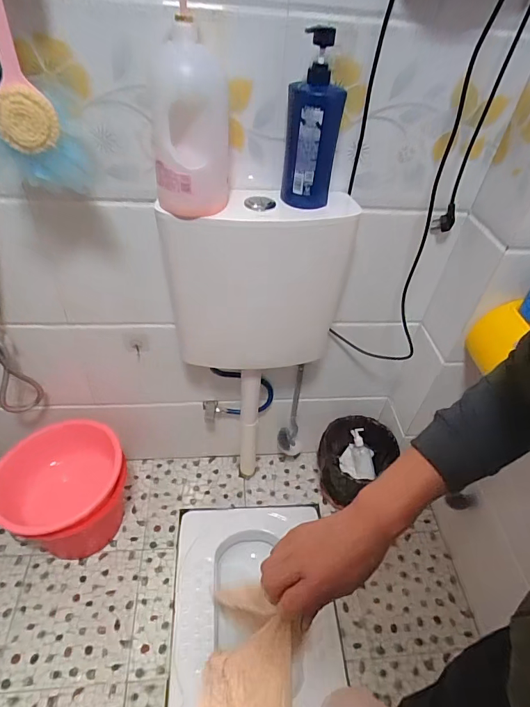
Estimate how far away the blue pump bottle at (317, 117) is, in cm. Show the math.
Edges: (321, 25), (307, 209)
Actual size ≈ 31.0 cm
Apparent size = √((321 - 307)² + (209 - 25)²) = 185 px
Focal length ≈ 410 px
Distance from the camera = focal length × actual size / apparent size = 410 × 31.0 / 185 = 68.7 cm
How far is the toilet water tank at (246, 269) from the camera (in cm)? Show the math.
Edges: (154, 213), (361, 213)
Actual size ≈ 43.8 cm
Apparent size = 361 - 154 = 207 px
Distance from the camera = focal length × actual size / apparent size = 410 × 43.8 / 207 = 86.8 cm
